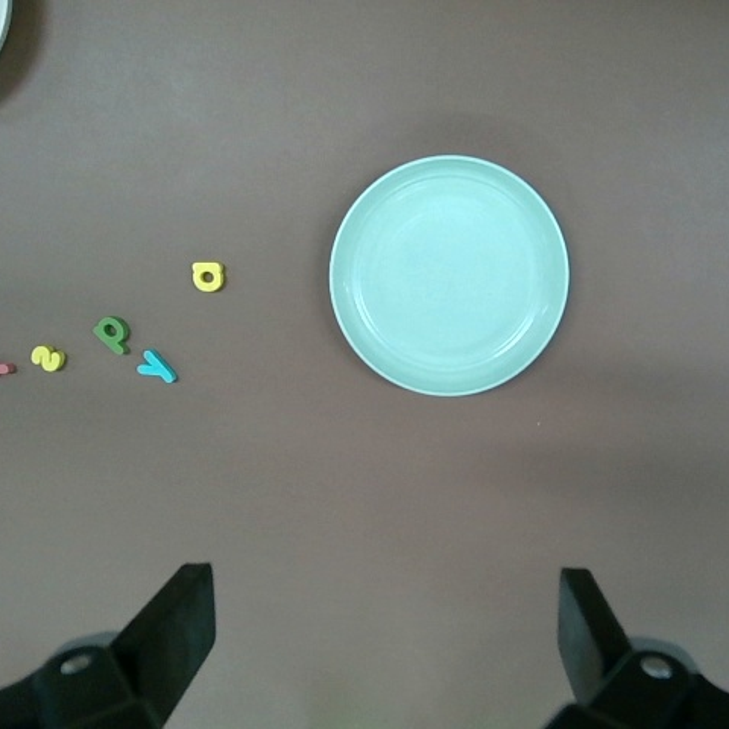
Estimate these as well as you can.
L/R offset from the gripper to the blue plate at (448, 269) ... 3.0 cm right
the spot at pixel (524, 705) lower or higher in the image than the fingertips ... Lower
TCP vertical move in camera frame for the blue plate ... Up
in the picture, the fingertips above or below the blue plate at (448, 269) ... Below
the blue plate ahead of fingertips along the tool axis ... 35.4 cm
